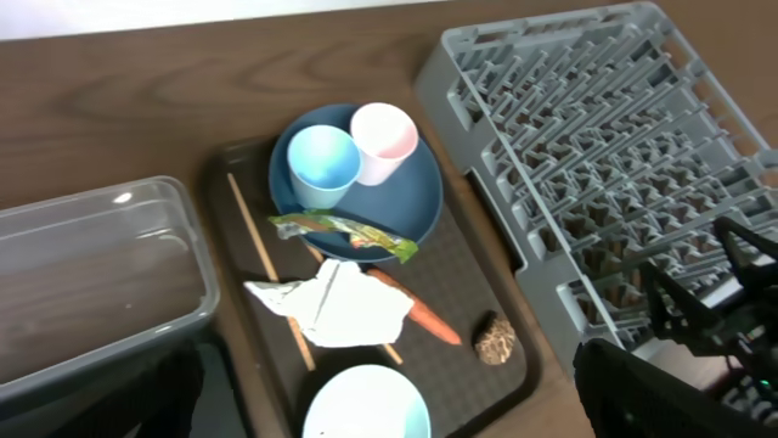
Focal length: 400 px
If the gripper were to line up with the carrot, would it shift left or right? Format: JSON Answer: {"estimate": "right"}
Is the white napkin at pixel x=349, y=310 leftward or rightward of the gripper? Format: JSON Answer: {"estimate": "left"}
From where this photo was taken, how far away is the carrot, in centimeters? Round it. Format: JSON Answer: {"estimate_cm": 45}
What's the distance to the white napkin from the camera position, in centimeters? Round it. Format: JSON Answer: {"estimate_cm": 42}
